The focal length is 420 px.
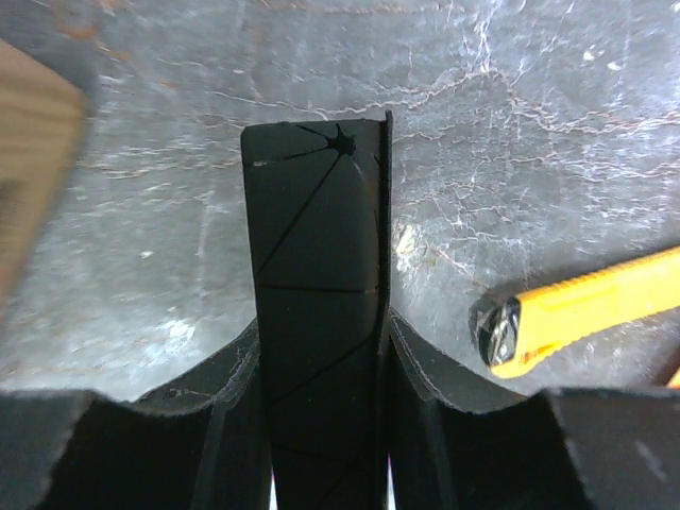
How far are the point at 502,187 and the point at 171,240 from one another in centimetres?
13.7

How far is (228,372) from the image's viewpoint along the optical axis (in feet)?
0.287

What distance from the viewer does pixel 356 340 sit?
0.325ft

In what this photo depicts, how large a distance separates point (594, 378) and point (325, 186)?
164 millimetres

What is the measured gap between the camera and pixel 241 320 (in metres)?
0.179

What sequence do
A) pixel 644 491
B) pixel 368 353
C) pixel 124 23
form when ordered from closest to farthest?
pixel 644 491 → pixel 368 353 → pixel 124 23

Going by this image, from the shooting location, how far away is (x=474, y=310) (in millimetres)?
177

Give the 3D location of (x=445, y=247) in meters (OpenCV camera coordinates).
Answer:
(0.045, -0.004, 0.172)

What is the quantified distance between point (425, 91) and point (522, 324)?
9.8 centimetres

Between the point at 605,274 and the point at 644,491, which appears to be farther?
the point at 605,274

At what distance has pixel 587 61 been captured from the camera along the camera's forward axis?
0.157 metres

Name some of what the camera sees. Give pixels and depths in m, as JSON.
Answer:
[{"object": "yellow cutter", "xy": [590, 308], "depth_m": 0.162}]

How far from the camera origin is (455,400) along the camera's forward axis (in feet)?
0.227

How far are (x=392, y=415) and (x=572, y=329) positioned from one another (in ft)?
0.304

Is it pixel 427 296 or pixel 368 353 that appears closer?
pixel 368 353

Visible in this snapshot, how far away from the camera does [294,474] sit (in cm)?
11.0

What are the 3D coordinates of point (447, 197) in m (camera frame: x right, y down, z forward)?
(0.044, -0.024, 0.168)

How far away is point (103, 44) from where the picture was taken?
157 millimetres
